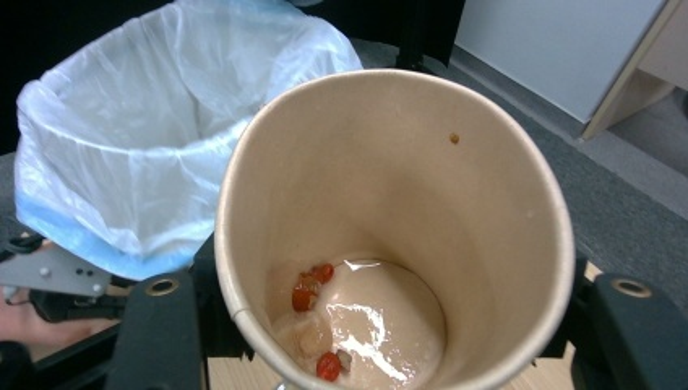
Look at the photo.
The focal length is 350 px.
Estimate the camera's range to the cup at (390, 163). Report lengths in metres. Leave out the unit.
0.127
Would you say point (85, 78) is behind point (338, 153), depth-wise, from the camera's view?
Yes.
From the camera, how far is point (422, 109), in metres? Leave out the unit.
0.103
